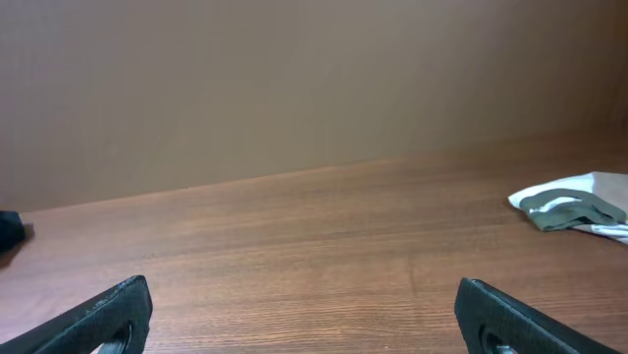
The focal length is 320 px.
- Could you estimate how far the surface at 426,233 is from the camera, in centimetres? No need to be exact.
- 40 cm
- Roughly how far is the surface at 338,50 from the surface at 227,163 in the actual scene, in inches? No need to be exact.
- 12 in
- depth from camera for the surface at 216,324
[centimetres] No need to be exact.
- 33 cm
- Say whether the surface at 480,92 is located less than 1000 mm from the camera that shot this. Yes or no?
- Yes
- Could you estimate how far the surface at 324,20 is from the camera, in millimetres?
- 514 mm
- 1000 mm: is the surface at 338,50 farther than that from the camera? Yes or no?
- No
